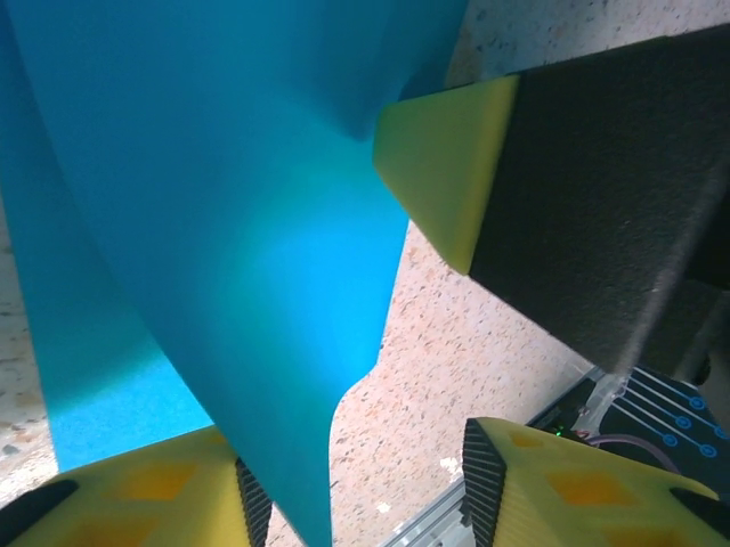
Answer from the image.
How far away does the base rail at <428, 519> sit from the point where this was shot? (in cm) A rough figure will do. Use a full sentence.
The base rail at <428, 519> sits 31 cm from the camera.
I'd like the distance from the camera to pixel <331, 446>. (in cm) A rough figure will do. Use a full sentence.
Looking through the camera, pixel <331, 446> is about 17 cm away.
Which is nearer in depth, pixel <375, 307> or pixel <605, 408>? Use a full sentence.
Looking at pixel <375, 307> and pixel <605, 408>, the camera sits closer to pixel <375, 307>.
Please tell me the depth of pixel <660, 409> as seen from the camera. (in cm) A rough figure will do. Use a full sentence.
The distance from the camera to pixel <660, 409> is 59 cm.
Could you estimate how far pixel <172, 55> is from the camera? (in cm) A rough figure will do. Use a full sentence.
Relative to the camera, pixel <172, 55> sits at a depth of 7 cm.
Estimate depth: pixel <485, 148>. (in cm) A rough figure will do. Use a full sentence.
The camera sees pixel <485, 148> at a depth of 7 cm.
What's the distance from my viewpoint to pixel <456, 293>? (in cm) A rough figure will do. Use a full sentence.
Measured from the camera, pixel <456, 293> is 18 cm away.
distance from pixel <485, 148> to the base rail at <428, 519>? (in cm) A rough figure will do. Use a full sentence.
The vector from pixel <485, 148> to the base rail at <428, 519> has a length of 31 cm.
